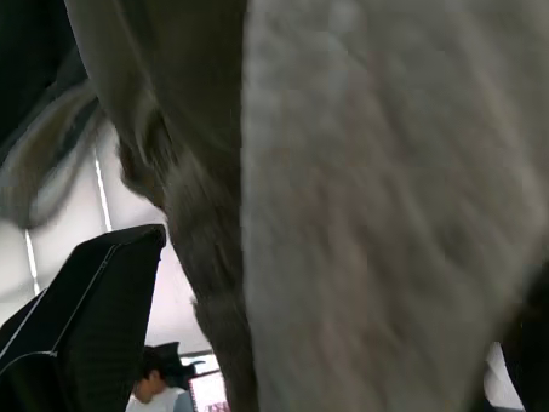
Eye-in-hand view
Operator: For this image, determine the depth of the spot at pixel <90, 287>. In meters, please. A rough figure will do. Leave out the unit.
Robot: 0.07
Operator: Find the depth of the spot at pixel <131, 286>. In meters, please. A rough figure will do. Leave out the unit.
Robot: 0.09
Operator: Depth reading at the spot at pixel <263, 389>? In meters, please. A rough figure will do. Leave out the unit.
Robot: 0.08
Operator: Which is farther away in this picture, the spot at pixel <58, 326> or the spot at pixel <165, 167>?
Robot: spot at pixel <165, 167>
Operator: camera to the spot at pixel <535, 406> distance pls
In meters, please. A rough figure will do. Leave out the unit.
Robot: 0.08
